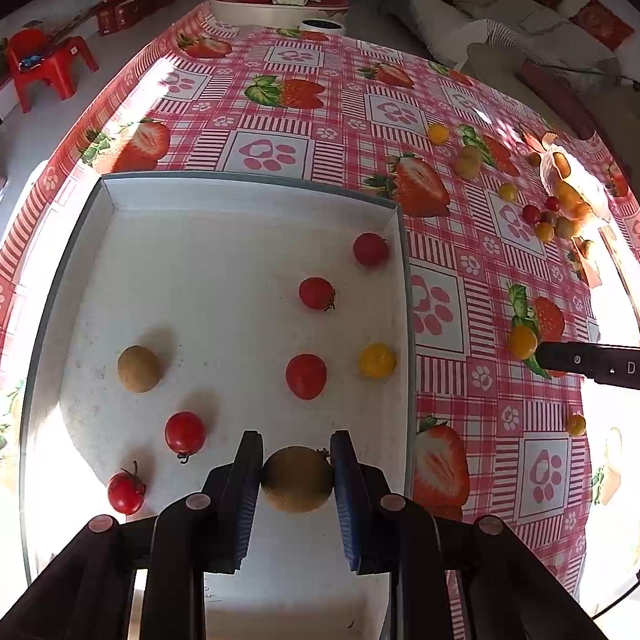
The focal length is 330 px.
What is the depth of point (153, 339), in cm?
17.8
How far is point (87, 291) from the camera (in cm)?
18.0
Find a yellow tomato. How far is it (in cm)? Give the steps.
Pixel: (376, 360)
Opposite edges: (376, 379), (379, 341)
Apparent size = √((379 - 376)² + (379 - 341)²) = 38 px
Actual size ≈ 2.1 cm
Distance from the camera = focal length · actual size / apparent size = 330 · 2.1 / 38 = 18.2 cm
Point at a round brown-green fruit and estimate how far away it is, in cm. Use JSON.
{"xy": [297, 478], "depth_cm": 10.7}
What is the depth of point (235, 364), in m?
0.181
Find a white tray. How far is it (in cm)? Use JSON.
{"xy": [241, 179], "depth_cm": 18.3}
